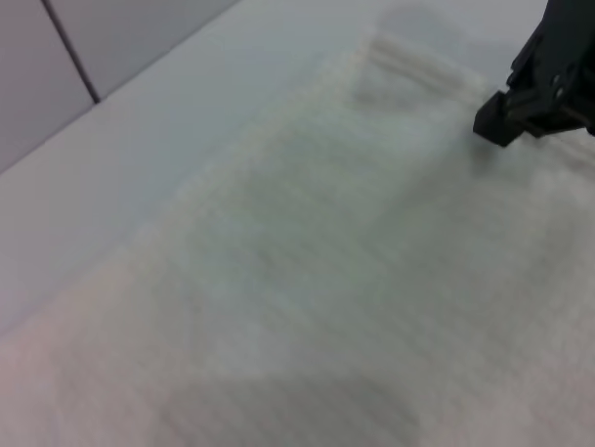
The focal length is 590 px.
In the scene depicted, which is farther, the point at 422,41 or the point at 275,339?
the point at 422,41

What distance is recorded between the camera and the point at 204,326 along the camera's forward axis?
29.4 cm

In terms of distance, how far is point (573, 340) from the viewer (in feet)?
0.909

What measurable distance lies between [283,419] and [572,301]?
14.7 cm

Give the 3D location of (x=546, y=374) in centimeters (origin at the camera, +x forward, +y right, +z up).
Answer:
(27.0, 11.1, -6.7)

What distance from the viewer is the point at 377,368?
276 mm

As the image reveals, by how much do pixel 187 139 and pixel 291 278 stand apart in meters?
0.117

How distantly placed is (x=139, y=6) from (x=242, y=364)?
0.713 feet

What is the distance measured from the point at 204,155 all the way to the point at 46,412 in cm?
16.3

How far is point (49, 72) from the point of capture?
1.090ft

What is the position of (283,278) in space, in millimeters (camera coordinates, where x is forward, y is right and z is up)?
(306, -7, -28)

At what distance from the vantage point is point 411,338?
28.3 centimetres

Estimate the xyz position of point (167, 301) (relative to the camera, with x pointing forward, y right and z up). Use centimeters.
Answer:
(30.4, -6.6, -4.0)

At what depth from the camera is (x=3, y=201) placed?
345 mm

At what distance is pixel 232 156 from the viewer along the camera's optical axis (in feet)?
1.159

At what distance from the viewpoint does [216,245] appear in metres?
0.320

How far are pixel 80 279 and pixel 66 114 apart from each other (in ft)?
0.351

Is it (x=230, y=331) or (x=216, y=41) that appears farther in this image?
(x=216, y=41)

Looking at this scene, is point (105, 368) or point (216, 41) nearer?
point (105, 368)

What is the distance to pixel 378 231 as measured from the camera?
1.042 ft

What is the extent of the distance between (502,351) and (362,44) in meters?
0.217
